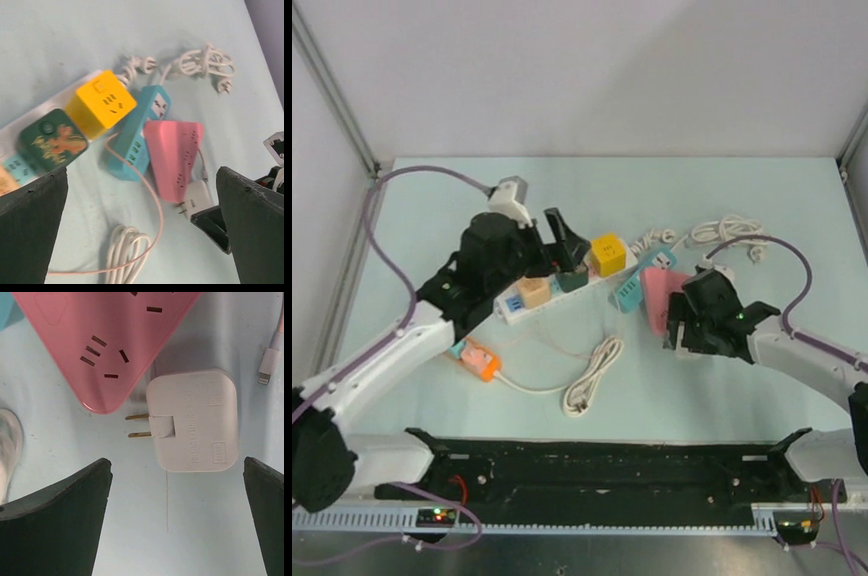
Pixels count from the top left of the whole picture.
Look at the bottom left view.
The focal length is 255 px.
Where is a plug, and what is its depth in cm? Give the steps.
Location: (194, 419)
Edge pixels: (189, 373), (199, 471)
Span in the image = √((199 - 189)² + (471 - 373)²) = 99 px
True span ≈ 6.4 cm
Distance from the camera = focal length · true span / span in the image = 255 · 6.4 / 99 = 16.5 cm
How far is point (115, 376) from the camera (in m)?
0.14
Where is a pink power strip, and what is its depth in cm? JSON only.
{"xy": [102, 339], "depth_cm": 12.6}
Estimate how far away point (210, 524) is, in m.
0.20
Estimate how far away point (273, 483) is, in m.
0.10
